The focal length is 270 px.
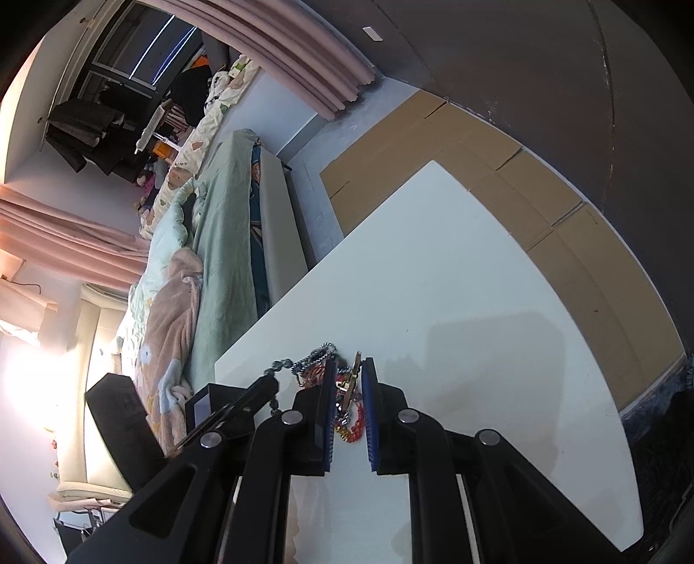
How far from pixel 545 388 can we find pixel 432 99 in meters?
1.223

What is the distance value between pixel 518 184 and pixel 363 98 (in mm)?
1174

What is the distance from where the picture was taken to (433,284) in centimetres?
19.7

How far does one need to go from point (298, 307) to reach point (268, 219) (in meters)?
0.694

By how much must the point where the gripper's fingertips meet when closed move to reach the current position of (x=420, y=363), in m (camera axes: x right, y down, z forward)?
(0.053, 0.012, 0.058)

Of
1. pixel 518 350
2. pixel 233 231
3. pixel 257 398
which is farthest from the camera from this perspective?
pixel 233 231

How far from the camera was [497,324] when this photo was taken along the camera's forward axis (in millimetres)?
155

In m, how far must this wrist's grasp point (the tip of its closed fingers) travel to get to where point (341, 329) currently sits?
0.121

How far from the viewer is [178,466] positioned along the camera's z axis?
52 mm

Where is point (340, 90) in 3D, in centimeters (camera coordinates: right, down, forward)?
(-3.6, -115.1, 115.8)

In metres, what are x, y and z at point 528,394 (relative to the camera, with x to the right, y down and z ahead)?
(0.110, 0.059, 0.127)

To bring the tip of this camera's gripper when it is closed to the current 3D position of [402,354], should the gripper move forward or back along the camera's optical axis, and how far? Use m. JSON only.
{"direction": "forward", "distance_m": 0.070}

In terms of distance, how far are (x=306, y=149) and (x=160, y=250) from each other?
1120 millimetres

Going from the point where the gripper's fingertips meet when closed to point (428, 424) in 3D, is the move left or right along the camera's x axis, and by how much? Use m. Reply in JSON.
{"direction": "right", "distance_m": 0.024}

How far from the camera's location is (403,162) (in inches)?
35.24

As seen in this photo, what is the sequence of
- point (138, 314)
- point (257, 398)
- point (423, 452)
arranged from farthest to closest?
1. point (138, 314)
2. point (257, 398)
3. point (423, 452)

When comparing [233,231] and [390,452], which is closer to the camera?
[390,452]

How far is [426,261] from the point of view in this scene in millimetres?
206

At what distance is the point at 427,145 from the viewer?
0.836 metres

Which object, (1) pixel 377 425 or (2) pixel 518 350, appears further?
(2) pixel 518 350

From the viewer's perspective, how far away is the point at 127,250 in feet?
4.993

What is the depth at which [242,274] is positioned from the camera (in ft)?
2.065

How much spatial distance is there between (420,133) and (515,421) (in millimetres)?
1054

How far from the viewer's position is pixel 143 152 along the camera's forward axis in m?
1.512

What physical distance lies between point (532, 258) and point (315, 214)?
918mm

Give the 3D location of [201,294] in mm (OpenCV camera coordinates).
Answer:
(-360, -7, 587)

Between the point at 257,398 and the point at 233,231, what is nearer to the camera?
the point at 257,398
